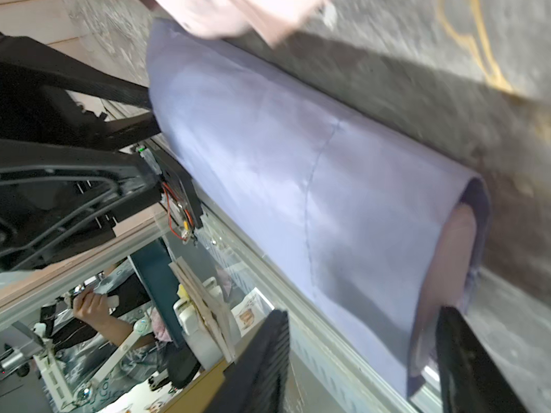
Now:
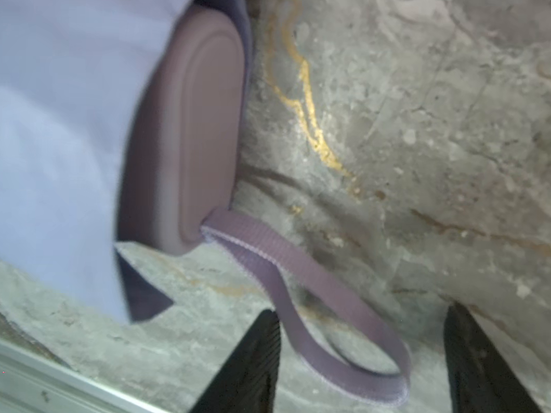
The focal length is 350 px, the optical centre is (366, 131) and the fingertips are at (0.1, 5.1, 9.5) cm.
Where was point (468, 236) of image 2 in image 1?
out of view
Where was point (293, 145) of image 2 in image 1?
[470, 84]
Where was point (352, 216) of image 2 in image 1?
[540, 160]
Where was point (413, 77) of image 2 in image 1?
out of view
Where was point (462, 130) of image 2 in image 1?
out of view
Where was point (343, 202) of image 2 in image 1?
[529, 143]
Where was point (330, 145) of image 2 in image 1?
[509, 80]
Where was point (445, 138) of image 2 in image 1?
out of view
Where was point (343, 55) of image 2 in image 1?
out of view
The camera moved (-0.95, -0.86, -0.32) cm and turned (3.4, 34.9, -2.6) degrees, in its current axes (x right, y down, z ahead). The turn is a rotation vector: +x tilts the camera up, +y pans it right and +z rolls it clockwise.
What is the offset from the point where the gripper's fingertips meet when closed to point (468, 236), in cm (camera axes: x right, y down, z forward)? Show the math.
In image 1: out of view, so can't triangulate
Depth ≈ 8.7 cm
Right of the camera = (x − centre x) × depth / focal length = (468 − 366) × 8.7 / 350 = 2.5 cm
Down from the camera = (y − centre y) × depth / focal length = (236 − 131) × 8.7 / 350 = 2.6 cm
Offset = (right, down, depth) − fingertips = (2.5, 2.6, 8.7) − (0.1, 5.1, 9.5) = (2.4, -2.5, -0.8) cm
Between the fingers? no
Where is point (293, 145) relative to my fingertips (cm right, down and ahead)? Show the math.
In image 1: (470, 84)
Lens distortion: small
With the camera's turn undone = (470, 84) rotated by (-3.4, -34.9, 2.6) degrees = (252, 105)
Disparity in x = 252 − 293 = -41 px
Pixels from centre = 252 − 366 = -114 px
Depth = (focal length × move right − pixels from centre × move ahead) / disparity = (350 × (-0.95) − (-114) × (-0.32)) / (-41) = (-332.5 − 36.48) / (-41) = -368.98 / (-41) = 9.0 cm
Right of the camera = (x − centre x) × depth / focal length = (293 − 366) × 9.0 / 350 = -1.9 cm
Down from the camera = (y − centre y) × depth / focal length = (145 − 131) × 9.0 / 350 = 0.4 cm
Offset = (right, down, depth) − fingertips = (-1.9, 0.4, 9.0) − (0.1, 5.1, 9.5) = (-2.0, -4.7, -0.5) cm
Between the fingers? no
